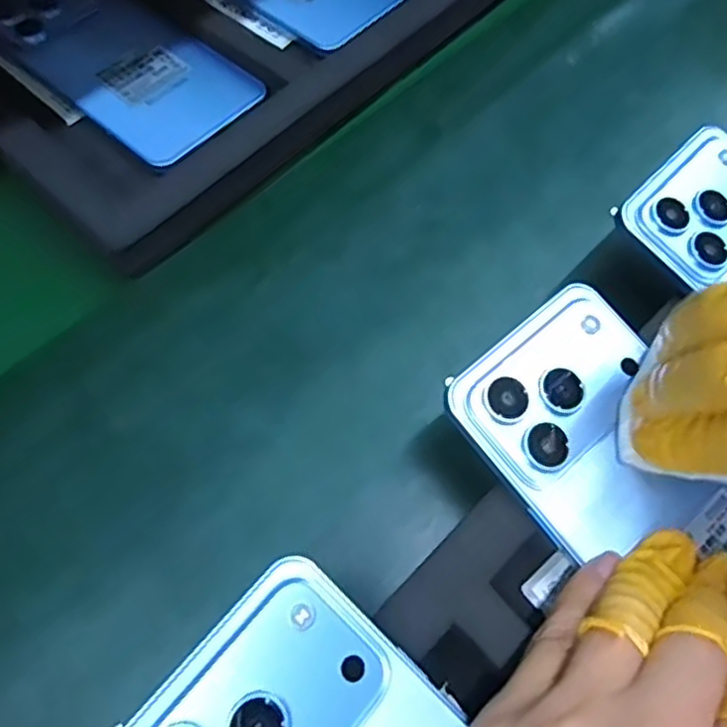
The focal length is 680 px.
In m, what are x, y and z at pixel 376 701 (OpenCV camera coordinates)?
(0.004, 0.095, 0.209)

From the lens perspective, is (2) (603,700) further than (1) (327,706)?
No

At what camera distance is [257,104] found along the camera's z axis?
34.4 cm

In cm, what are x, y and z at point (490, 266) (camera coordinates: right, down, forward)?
(5.9, -4.6, 31.3)

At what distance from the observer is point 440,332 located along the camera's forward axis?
0.982 ft

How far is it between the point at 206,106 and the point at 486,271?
6.57 inches

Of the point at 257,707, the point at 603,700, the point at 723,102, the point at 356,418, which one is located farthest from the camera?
the point at 723,102

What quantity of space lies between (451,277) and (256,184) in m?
0.108

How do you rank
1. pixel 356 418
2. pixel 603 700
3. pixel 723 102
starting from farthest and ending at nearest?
pixel 723 102 > pixel 356 418 > pixel 603 700

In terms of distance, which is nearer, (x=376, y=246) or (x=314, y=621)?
(x=314, y=621)

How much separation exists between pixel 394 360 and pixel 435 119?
140 millimetres

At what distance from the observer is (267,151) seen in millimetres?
336

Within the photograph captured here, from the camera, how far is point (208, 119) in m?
0.338

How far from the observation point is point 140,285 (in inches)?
11.76

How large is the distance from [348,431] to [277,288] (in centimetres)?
7.2

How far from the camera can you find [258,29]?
37.3cm

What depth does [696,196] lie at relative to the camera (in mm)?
275

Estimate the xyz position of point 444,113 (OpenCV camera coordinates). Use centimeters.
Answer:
(4.3, -13.4, 34.9)

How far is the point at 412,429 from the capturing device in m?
0.278

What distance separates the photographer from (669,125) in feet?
1.172

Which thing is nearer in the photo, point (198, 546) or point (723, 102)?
point (198, 546)

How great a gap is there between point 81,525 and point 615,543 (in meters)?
0.188
